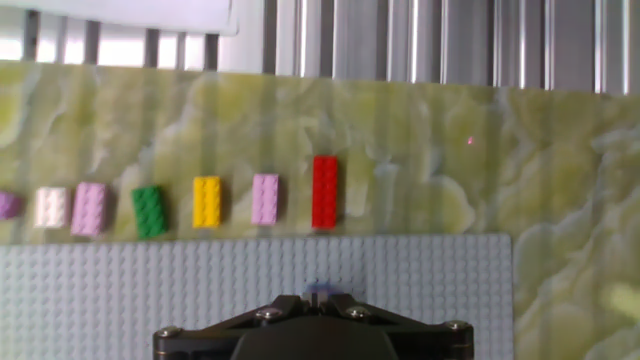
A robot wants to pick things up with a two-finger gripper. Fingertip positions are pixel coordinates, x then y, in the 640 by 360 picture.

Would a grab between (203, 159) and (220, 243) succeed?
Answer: Yes

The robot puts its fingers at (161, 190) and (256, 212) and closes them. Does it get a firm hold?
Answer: No

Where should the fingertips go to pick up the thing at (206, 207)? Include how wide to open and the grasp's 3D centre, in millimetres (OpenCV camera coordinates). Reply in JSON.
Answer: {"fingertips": [[180, 201], [238, 201]], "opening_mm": 38, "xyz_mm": [-75, 17, 299]}

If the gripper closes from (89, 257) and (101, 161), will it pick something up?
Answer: Yes

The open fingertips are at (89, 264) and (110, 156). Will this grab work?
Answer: Yes

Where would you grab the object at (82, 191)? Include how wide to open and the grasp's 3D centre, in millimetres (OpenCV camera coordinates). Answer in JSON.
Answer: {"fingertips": [[87, 149], [102, 267]], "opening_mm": 77, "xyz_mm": [-147, 21, 293]}

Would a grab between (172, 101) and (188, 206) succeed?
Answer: No

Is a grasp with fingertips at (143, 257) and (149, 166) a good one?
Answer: Yes

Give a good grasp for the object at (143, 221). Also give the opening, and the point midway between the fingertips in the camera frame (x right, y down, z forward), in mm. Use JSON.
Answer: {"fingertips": [[120, 217], [181, 206]], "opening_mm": 39, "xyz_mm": [-112, 23, 296]}

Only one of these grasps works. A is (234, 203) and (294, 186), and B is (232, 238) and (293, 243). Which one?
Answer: A

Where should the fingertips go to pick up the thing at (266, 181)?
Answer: [[236, 197], [293, 198]]

